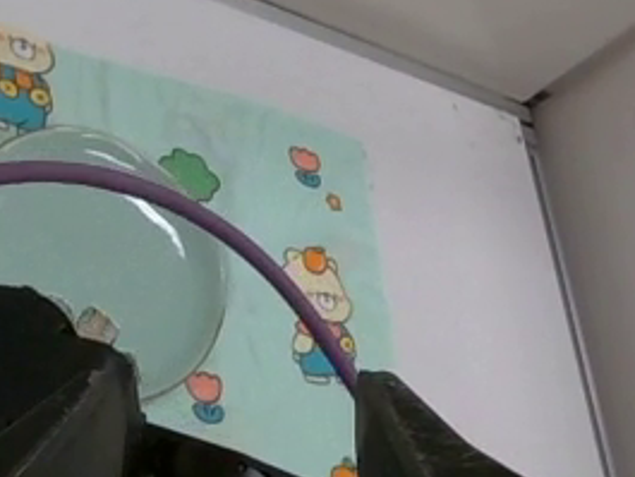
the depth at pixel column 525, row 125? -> 1.102 meters
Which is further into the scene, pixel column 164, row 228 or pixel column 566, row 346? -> Pixel column 566, row 346
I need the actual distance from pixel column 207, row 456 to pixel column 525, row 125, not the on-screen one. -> 0.837 meters
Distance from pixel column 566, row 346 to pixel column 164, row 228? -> 0.479 meters
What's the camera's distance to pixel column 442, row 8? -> 0.953 meters
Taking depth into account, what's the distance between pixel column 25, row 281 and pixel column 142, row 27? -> 0.263 meters
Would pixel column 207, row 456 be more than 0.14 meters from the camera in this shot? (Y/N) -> Y
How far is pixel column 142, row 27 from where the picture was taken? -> 0.763 meters
